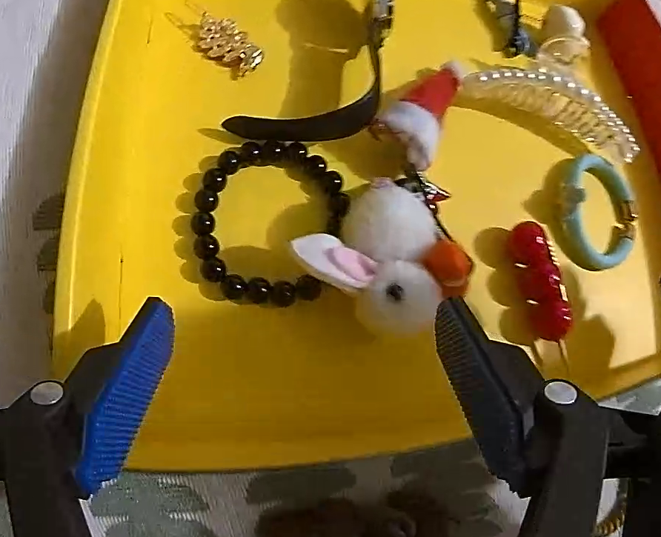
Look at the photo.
camera range to pixel x=134, y=47: 16.3 centimetres
pixel x=539, y=251 to pixel x=406, y=256 depth separation: 3.2 centimetres
pixel x=605, y=29 distance from viewpoint: 27.0 centimetres
pixel x=67, y=121 z distance from camera: 16.3 centimetres
pixel x=363, y=409 depth value: 17.4 centimetres
